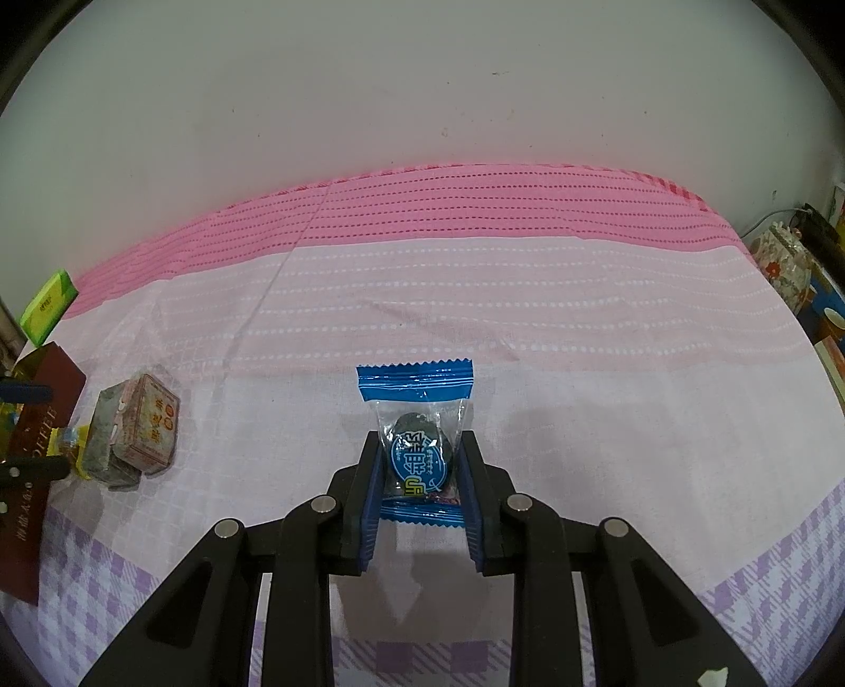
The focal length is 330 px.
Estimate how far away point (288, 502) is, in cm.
13.0
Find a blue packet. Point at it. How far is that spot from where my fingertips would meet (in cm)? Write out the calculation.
Where the fingertips would meet: at (423, 447), depth ≈ 12.9 cm
Blue packet: at (421, 401), depth ≈ 11.7 cm
Forward = object depth - fingertip depth = 11.7 - 12.9 = -1.2 cm
Right of the fingertips ≈ -0.1 cm
Down from the fingertips ≈ -2.0 cm
Total distance = √(forward² + right² + down²) = √((-1.2)² + (-0.1)² + (-2.0)²) = 2.3 cm
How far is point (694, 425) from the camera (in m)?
0.14
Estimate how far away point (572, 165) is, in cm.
27.2
